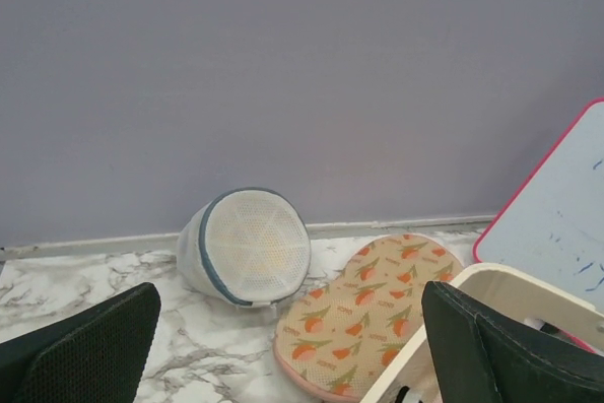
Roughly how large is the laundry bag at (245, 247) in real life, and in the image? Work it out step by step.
True size ≈ 17.9 cm
Endpoints: (178, 247), (310, 247)
Apparent size = 310 − 178 = 132 px
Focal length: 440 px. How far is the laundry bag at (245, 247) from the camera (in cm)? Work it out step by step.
Depth = focal length × true size / apparent size = 440 × 17.9 / 132 = 59.7 cm
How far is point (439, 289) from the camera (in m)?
0.135
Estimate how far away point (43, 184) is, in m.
0.603
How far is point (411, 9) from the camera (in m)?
0.536
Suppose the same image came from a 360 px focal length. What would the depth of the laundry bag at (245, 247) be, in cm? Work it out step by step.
Depth = focal length × true size / apparent size = 360 × 17.9 / 132 = 48.8 cm
